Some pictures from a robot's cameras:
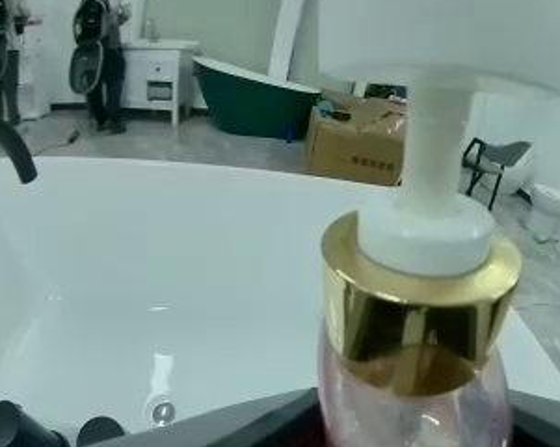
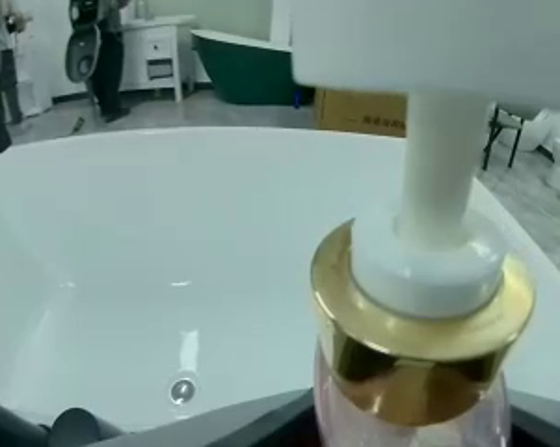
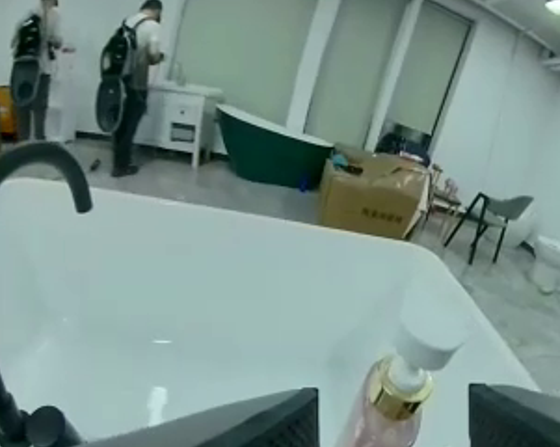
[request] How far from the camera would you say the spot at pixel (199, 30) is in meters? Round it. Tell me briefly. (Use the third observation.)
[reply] 3.2 meters, roughly.
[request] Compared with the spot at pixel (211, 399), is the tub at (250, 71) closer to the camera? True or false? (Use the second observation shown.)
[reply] False.
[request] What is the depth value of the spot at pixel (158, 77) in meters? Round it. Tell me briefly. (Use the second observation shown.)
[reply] Maybe 2.8 meters.
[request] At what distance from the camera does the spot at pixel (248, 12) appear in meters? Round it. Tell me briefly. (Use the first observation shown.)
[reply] Approximately 2.9 meters.
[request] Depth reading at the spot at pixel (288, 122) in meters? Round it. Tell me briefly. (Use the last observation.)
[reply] It's roughly 3.4 meters from the lens.
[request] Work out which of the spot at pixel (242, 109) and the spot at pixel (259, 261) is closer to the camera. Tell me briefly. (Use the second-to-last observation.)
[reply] the spot at pixel (259, 261)
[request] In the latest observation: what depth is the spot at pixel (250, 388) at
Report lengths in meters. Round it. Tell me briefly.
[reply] Around 0.8 meters.
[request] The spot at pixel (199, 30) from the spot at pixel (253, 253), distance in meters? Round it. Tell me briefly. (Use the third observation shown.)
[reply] approx 3.5 meters
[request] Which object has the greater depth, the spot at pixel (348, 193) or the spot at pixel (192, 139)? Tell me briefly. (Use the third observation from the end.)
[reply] the spot at pixel (192, 139)
